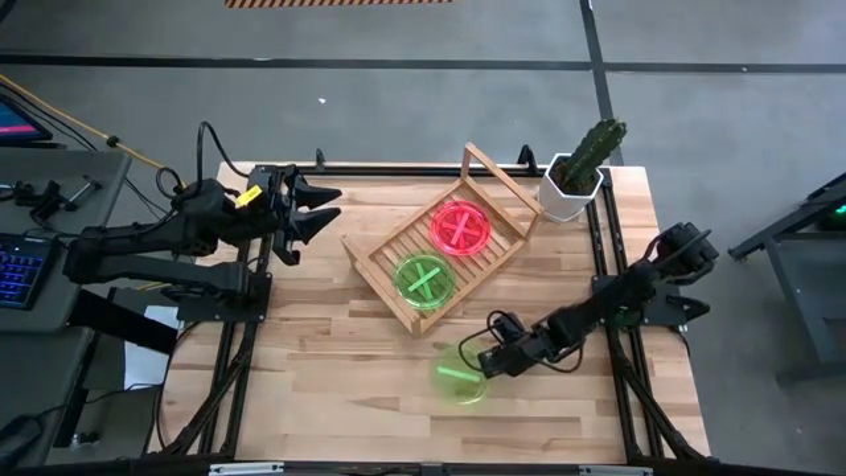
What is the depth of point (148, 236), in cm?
69.7
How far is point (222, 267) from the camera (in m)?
0.90
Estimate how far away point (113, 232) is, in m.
0.70
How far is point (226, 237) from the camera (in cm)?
68.2
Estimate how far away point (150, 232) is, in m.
0.70
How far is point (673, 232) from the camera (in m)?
0.68
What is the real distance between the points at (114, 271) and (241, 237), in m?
0.30
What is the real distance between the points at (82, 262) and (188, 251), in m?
0.20
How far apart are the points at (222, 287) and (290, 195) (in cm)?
32.6
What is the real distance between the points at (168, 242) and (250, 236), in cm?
13.5
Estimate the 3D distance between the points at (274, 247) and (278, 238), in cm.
1.5
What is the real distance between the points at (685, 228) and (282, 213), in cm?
65.0
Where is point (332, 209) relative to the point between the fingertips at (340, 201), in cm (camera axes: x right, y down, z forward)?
-0.9, 1.4, -1.7
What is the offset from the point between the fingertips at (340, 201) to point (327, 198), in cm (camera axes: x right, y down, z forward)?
-2.6, -0.6, 2.1
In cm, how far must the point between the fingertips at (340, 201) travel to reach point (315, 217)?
4.9
